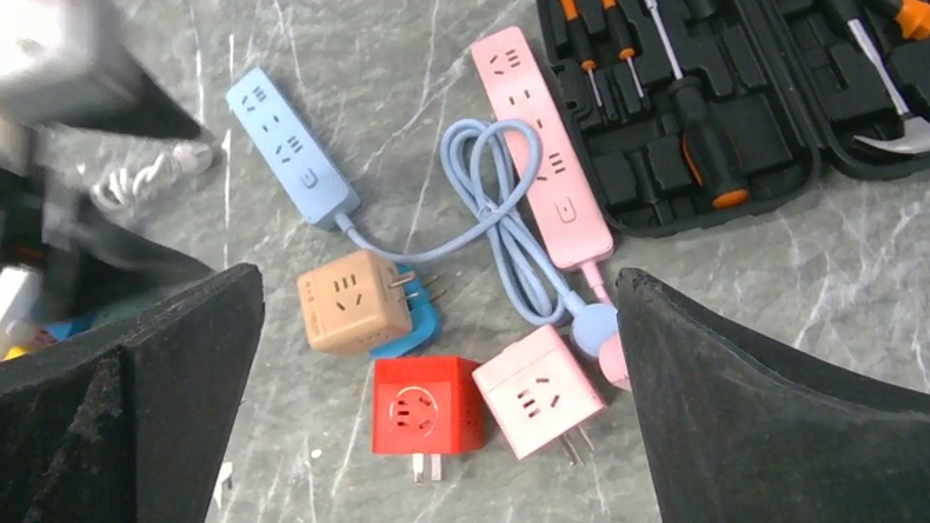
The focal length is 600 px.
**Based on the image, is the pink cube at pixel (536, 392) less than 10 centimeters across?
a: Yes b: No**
a

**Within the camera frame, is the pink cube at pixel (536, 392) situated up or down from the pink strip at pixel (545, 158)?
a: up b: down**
b

